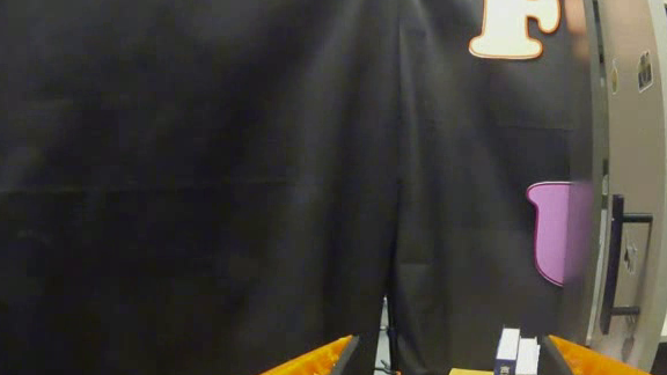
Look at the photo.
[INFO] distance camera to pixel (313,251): 0.563 metres
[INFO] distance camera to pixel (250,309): 0.468 metres
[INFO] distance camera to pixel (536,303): 0.757 metres
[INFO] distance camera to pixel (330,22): 0.596 metres
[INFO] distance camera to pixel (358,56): 0.674 metres
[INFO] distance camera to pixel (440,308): 0.860 metres
